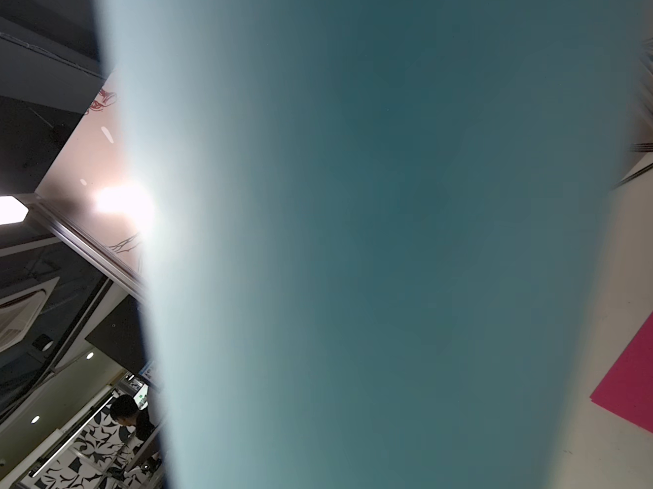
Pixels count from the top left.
direct distance the point at x=103, y=96–the point at x=93, y=182 (m): 0.174
direct distance the point at x=572, y=437–the point at x=118, y=156 (m): 0.936
direct distance the point at x=137, y=346–the point at x=637, y=365 (m): 1.009
nearest pick (the point at x=572, y=437, the point at x=93, y=182): point at x=572, y=437
the point at x=137, y=346 camera range (m): 0.873
